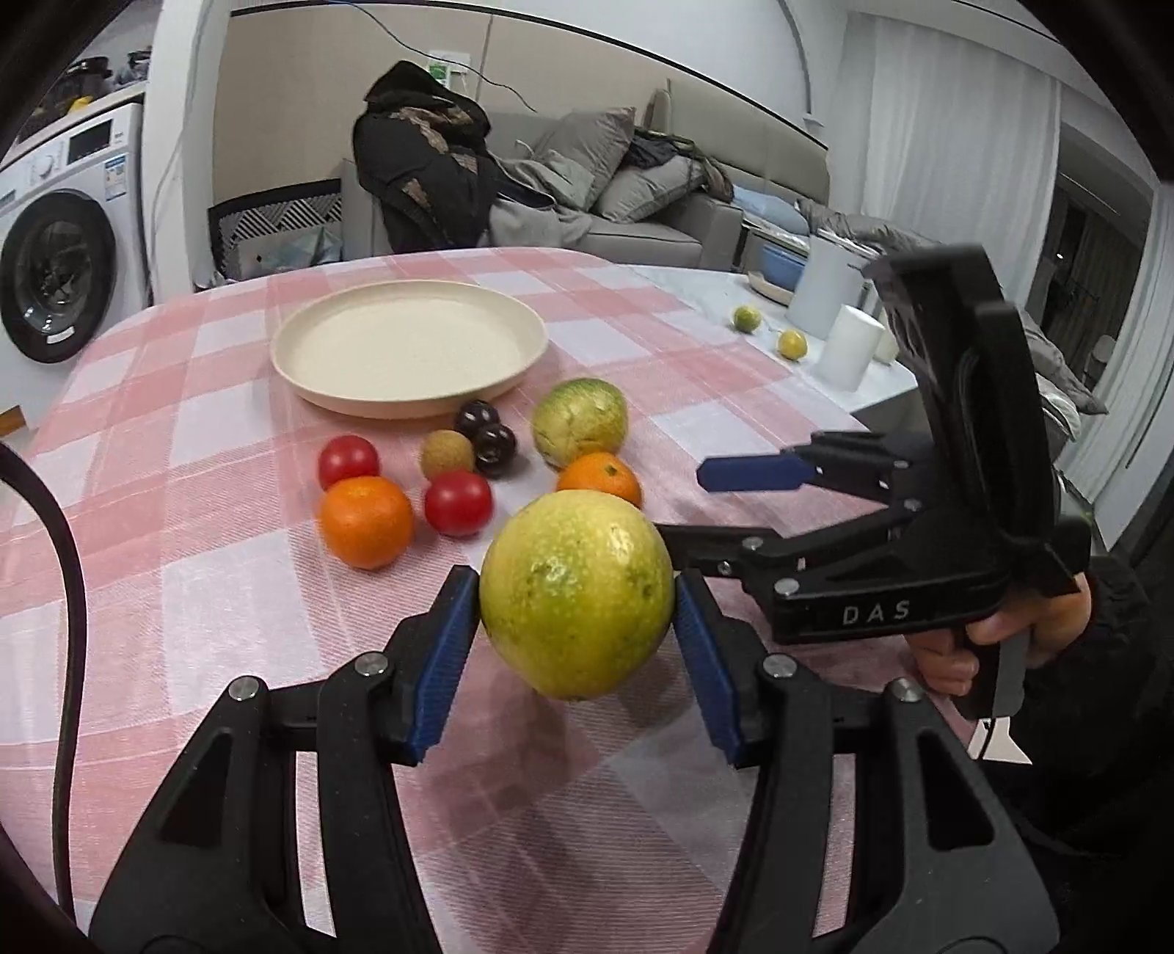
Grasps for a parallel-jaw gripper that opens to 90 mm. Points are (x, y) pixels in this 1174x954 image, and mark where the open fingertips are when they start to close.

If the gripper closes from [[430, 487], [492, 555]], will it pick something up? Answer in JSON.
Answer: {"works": true}

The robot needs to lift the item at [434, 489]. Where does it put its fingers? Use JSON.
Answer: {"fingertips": [[473, 562], [496, 492]]}

